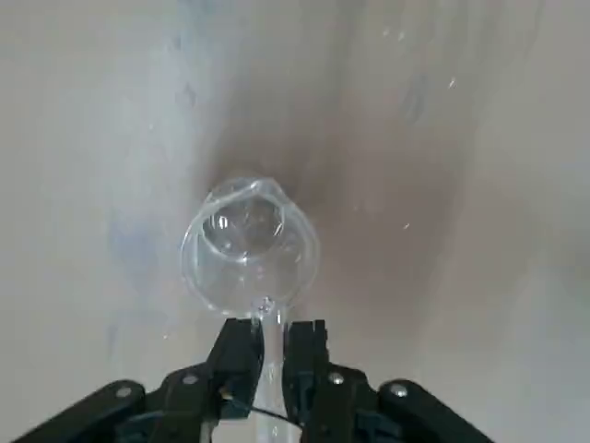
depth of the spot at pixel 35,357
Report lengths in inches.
11.5 inches from the camera.
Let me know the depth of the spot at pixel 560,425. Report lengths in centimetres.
Approximately 43.3 centimetres.
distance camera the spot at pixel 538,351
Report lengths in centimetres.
I'd say 39.7 centimetres.
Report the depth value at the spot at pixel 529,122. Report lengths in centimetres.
Roughly 32.7 centimetres from the viewpoint.
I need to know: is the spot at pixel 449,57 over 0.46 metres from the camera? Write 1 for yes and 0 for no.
0
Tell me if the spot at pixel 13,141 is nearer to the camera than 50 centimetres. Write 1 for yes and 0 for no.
1
